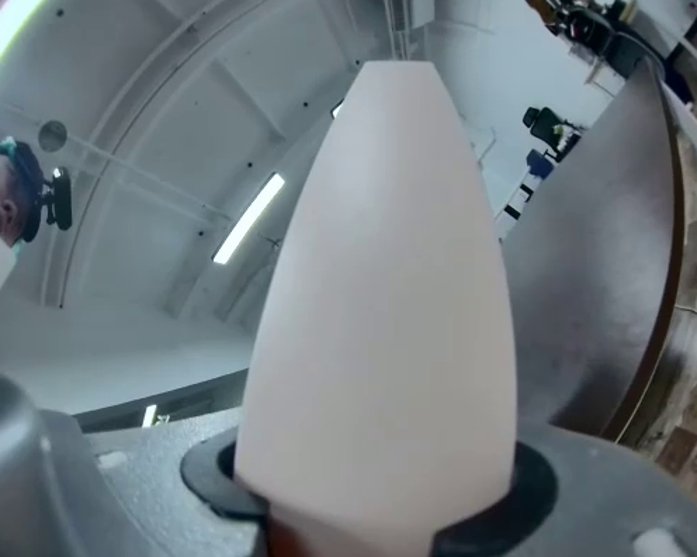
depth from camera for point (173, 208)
The camera is 6.7 feet from point (173, 208).
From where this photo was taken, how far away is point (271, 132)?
Depth: 8.0 feet.
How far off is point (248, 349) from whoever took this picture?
Looks like 11.0 feet.
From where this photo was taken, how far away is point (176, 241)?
The camera is 7.6 feet from point (176, 241).
